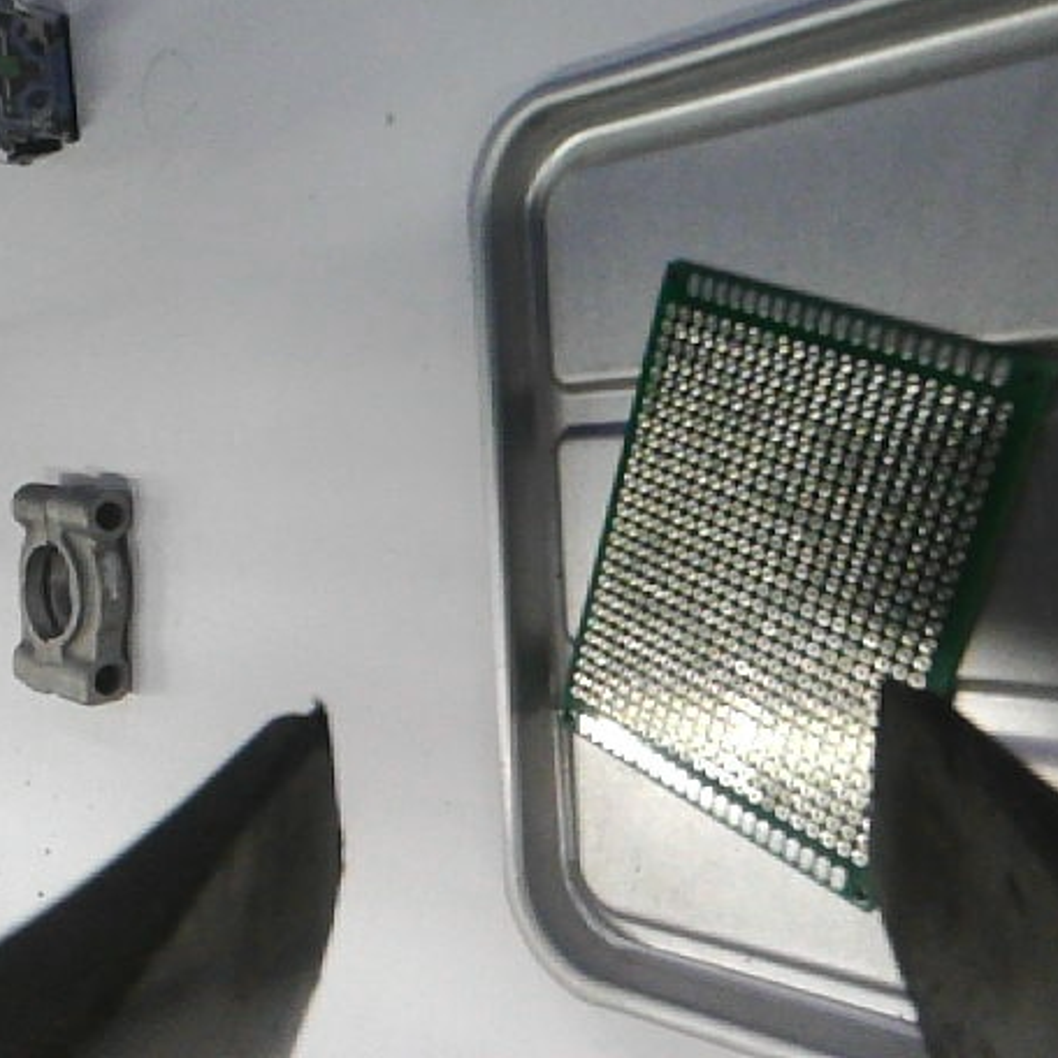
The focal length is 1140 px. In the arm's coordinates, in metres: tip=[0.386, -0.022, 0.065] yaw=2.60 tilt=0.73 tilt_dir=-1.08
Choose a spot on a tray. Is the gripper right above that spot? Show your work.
Tray: at (1054, 147)
Spot straight below the gripper: (855, 691)
Gap right in the image ≈ 0.028 m
Gap up in the image ≈ 0.070 m
Image right, in the arm's axes = (cos(yaw), sin(yaw)) = (cos(2.60), sin(2.60)) = (-0.857, 0.516)
Image up, in the arm's axes = (-sin(yaw), cos(yaw)) = (-0.516, -0.857)
Move = gap right × image right + gap up × image up = 0.028 × (-0.857, 0.516) + 0.070 × (-0.516, -0.857) = (-0.060, -0.046) m
Goal = tip + move = (0.386, -0.022) + (-0.060, -0.046) = (0.326, -0.068) m
Length of the move = √((-0.060)² + (-0.046)²) = 0.076 m
Lined up (within 0.02 m)? 0.076 ≥ 0.02, so no
